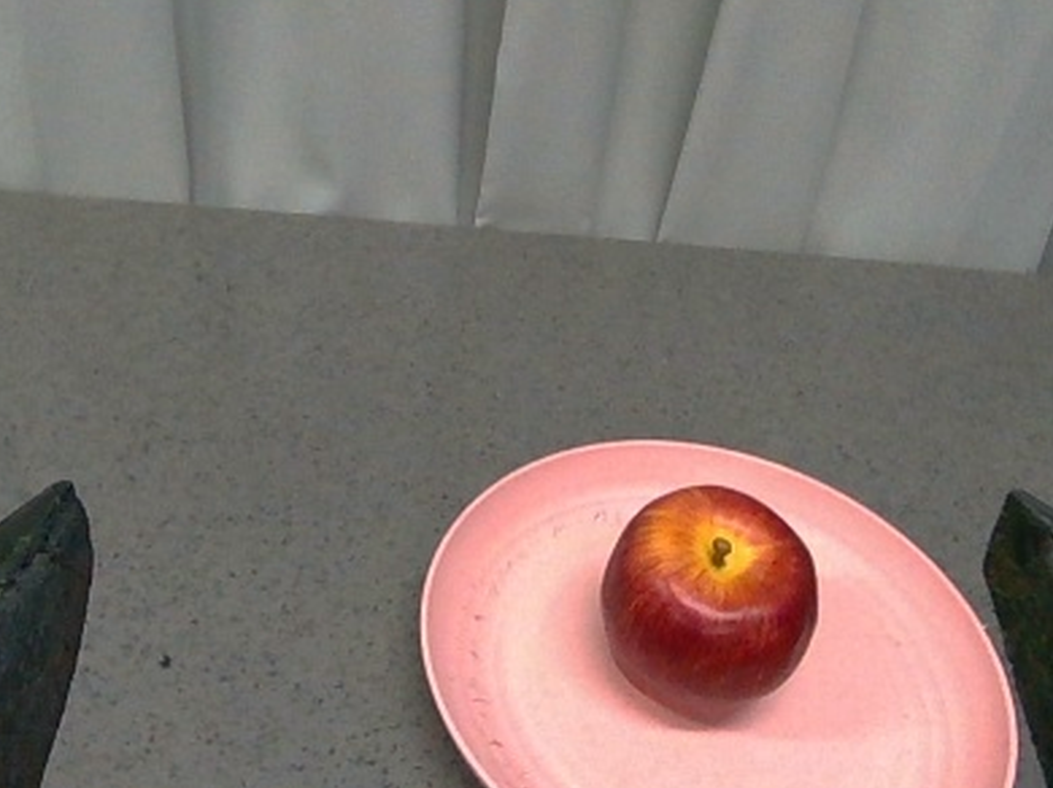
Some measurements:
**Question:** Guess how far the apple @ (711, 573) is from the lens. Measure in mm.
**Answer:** 387 mm.

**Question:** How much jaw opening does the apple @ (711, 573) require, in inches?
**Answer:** 3.0 in.

